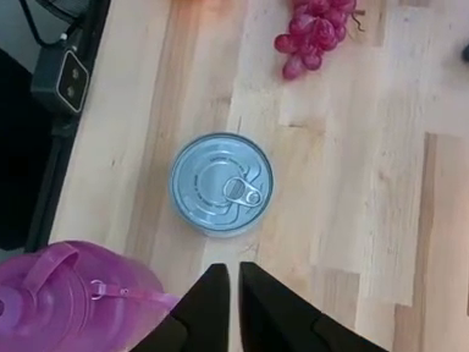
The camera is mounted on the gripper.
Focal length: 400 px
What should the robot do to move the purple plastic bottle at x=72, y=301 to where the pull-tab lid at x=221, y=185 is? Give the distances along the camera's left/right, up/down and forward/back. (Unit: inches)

right 2.9, up 2.5, forward 6.1

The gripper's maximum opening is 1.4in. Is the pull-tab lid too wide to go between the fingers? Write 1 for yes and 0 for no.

1

